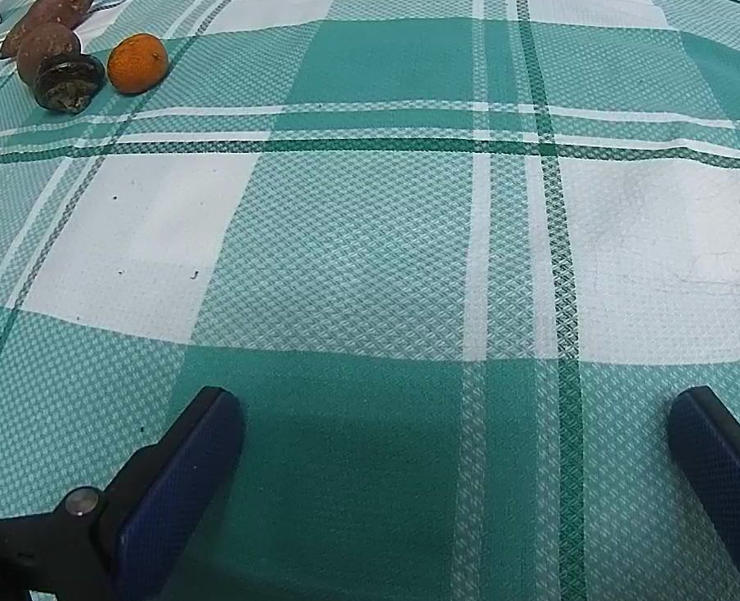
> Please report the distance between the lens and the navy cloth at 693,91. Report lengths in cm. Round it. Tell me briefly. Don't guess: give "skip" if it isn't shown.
skip
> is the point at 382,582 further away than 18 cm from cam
no
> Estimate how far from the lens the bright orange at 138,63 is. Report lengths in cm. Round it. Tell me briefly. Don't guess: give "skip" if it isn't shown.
Estimated at 20 cm.
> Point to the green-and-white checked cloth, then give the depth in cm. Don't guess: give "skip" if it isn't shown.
446,208, 15 cm
